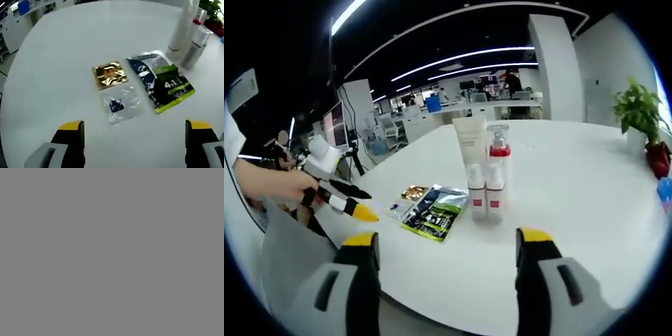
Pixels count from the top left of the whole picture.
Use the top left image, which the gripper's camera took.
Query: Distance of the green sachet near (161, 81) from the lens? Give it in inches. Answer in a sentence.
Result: The camera is separated from the green sachet near (161, 81) by 8.1 in.
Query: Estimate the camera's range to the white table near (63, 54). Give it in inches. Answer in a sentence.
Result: The camera is separated from the white table near (63, 54) by 10.8 in.
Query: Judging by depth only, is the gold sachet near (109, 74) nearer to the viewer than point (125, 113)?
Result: nope
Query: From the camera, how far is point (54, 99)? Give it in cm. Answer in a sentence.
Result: From the lens, point (54, 99) is about 19.4 cm away.
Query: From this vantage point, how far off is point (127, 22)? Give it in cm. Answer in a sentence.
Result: Point (127, 22) appears at a camera distance of 40.2 cm.
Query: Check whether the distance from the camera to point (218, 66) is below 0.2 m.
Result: nope
